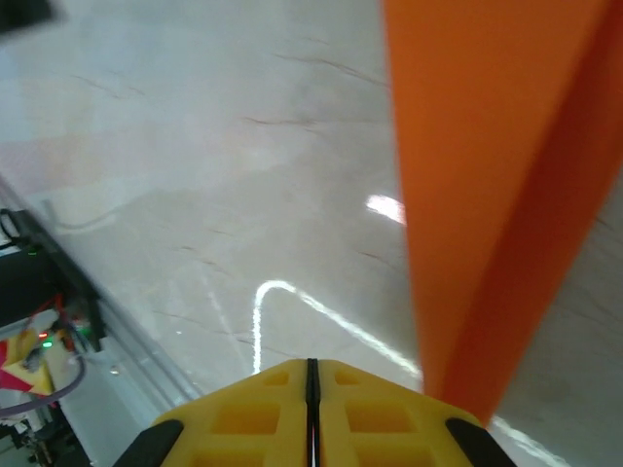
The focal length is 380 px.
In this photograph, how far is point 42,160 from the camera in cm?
30.1

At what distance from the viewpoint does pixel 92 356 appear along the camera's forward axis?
389 millimetres

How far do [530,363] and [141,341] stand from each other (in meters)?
0.25

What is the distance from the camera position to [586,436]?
0.07m

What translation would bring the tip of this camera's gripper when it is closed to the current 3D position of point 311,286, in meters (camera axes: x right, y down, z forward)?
(0.000, -0.019, 0.026)

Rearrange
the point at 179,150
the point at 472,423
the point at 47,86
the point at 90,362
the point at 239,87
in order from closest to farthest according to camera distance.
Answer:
the point at 472,423 < the point at 239,87 < the point at 179,150 < the point at 47,86 < the point at 90,362

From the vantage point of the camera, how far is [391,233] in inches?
3.61

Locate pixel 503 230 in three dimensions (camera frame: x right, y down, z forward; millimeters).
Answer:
(38, -1, 73)

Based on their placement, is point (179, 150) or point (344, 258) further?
point (179, 150)

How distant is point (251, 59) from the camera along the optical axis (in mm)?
106

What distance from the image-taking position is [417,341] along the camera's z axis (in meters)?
0.10

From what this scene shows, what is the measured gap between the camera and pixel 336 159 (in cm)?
9.7

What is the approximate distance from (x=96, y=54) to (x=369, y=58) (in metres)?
0.15

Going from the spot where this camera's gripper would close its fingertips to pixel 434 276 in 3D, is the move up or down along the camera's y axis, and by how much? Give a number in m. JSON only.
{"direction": "up", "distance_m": 0.026}

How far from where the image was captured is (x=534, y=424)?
81 mm

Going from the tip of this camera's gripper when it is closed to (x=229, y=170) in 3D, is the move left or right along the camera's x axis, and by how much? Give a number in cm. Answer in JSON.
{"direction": "left", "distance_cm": 2.8}

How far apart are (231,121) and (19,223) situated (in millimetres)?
391

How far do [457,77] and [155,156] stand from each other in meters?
0.13

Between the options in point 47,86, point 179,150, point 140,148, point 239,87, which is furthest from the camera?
point 47,86

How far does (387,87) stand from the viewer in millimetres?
81

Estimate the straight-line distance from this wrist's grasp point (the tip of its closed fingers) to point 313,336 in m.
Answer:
0.03

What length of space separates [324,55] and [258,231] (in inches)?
2.37

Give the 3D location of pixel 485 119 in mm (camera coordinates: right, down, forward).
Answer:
(33, -21, 69)

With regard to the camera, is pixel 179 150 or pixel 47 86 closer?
pixel 179 150

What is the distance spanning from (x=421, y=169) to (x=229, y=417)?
0.204 ft

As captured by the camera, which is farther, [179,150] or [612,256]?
[179,150]

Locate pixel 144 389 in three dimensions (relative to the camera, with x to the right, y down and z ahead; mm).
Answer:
(-127, 121, 297)
